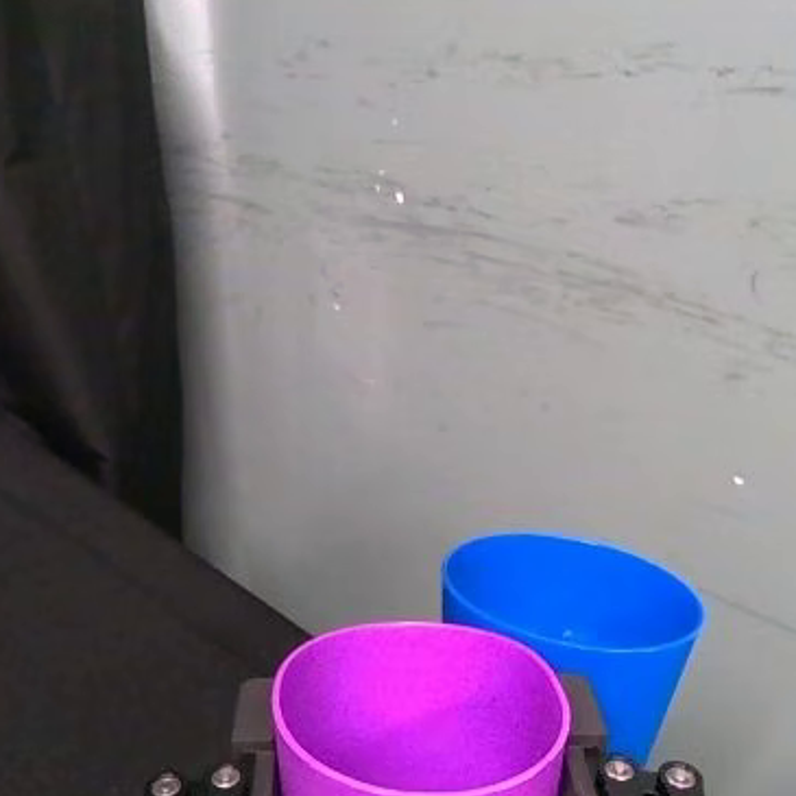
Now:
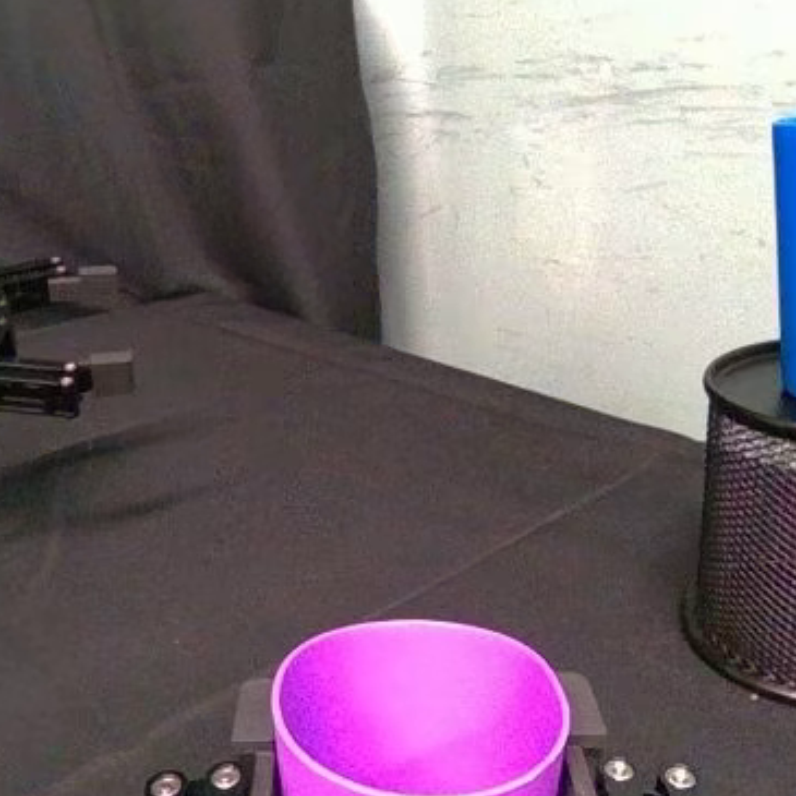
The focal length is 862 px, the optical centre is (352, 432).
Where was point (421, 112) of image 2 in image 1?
[224, 195]
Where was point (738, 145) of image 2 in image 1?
[523, 304]
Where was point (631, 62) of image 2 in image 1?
[423, 195]
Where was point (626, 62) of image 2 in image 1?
[419, 194]
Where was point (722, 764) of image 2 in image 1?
out of view
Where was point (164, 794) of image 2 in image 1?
on the gripper
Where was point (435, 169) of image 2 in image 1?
[237, 257]
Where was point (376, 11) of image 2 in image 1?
[178, 81]
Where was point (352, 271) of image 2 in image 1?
[137, 373]
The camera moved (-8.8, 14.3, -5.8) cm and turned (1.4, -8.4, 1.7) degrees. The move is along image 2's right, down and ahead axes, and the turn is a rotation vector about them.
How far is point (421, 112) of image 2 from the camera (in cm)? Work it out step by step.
Match in image 1: (224, 195)
Lens distortion: small
With the camera's turn undone = (224, 195) rotated by (-1.4, 8.4, -1.7) degrees = (345, 222)
Shift in y = 222 - 112 = 110 px
Pixels from centre = 222 - 432 = -210 px
Depth = (focal length * move down - pixels from centre * move ahead) / shift = (862 * 14.3 - (-210) * (-5.8)) / 110 = (12326.6 - 1218) / 110 = 11108.6 / 110 = 101.0 cm
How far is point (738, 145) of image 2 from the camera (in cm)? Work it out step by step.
Match in image 1: (523, 304)
Lens distortion: small
With the camera's turn undone = (523, 304) rotated by (-1.4, 8.4, -1.7) degrees = (655, 314)
Shift in y = 314 - 145 = 169 px
Pixels from centre = 314 - 432 = -118 px
Depth = (focal length * move down - pixels from centre * move ahead) / shift = (862 * 14.3 - (-118) * (-5.8)) / 169 = (12326.6 - 684.4) / 169 = 11642.2 / 169 = 68.9 cm
